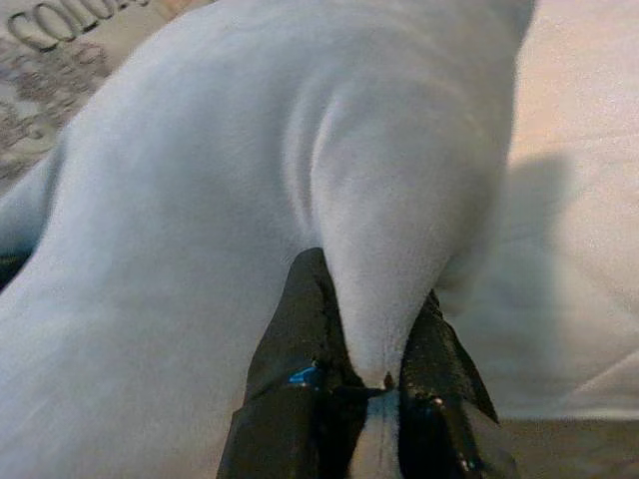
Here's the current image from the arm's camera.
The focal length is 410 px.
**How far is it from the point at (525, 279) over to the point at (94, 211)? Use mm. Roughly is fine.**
Roughly 275 millimeters.

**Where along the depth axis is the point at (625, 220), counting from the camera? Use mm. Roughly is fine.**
It's 275 millimeters away.

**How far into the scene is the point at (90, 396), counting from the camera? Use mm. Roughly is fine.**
Maybe 88 millimeters.

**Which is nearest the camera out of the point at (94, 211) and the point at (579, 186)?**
That would be the point at (94, 211).

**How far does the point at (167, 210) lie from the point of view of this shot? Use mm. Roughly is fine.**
Around 106 millimeters.

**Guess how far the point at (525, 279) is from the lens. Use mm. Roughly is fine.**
Roughly 286 millimeters from the viewpoint.

